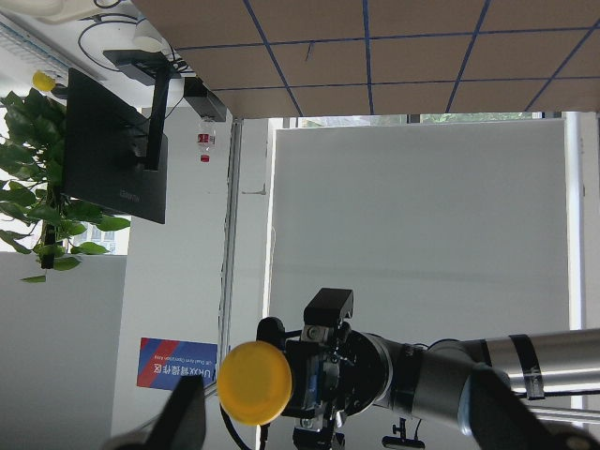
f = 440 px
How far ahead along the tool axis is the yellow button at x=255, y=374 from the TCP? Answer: Approximately 186 millimeters.
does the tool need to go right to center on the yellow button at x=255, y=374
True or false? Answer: false
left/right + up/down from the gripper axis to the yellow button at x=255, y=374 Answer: Left 50 millimeters / down 85 millimeters.
